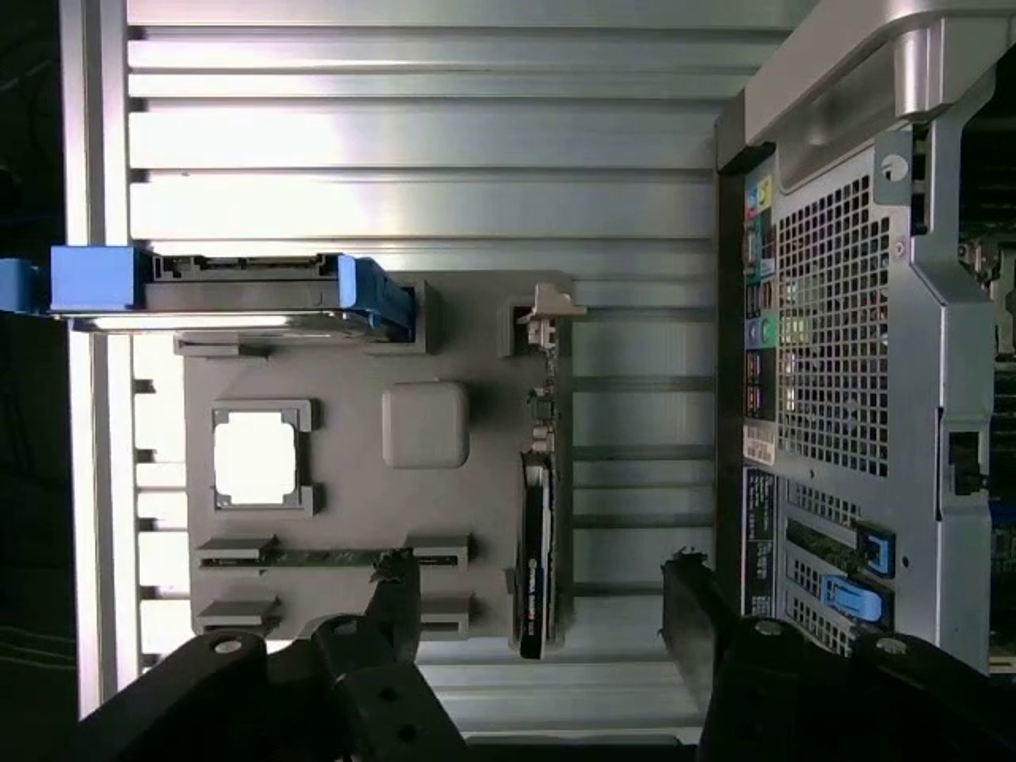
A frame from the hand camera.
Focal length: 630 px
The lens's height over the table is 358 millimeters.
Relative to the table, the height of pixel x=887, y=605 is 144 millimeters.
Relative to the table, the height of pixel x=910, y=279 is 152 millimeters.
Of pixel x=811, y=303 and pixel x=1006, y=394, pixel x=811, y=303 is higher.
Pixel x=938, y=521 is 166 millimeters above the table.
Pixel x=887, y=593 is 144 millimeters above the table.
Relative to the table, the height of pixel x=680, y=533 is 0 millimeters.
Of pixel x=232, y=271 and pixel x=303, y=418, pixel x=303, y=418 is lower.
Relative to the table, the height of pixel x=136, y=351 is 0 millimeters.
